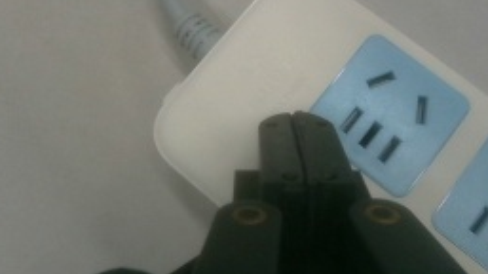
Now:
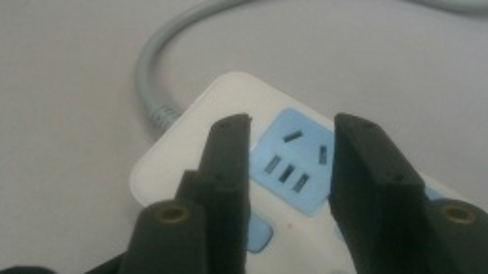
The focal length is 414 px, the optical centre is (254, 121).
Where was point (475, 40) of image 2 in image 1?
out of view
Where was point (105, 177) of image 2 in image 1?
[118, 105]
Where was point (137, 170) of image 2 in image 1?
[164, 117]
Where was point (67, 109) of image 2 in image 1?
[60, 5]
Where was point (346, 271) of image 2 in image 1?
hidden
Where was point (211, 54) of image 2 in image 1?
out of view
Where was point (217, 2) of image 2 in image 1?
out of view
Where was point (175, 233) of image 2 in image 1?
on the gripper
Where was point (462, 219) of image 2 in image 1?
on the gripper
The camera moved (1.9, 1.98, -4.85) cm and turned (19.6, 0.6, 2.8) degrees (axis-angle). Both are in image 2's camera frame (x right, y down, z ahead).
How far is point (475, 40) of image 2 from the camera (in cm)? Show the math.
Match in image 1: out of view, so can't triangulate
Depth by eye ≈ 21.7 cm
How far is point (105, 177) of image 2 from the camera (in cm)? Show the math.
Match in image 1: (118, 105)
Lens distortion: small
Corrected for the turn = (118, 105) rotated by (-19.6, -0.6, -2.8) degrees = (109, 258)
Shift in y = 258 - 177 = 81 px
Pixels from centre = 258 - 121 = 137 px
Depth = (focal length * move down - pixels from centre * move ahead) / shift = (414 * 1.98 - 137 * (-4.85)) / 81 = (819.72 - (-664.45)) / 81 = 1484.17 / 81 = 18.3 cm
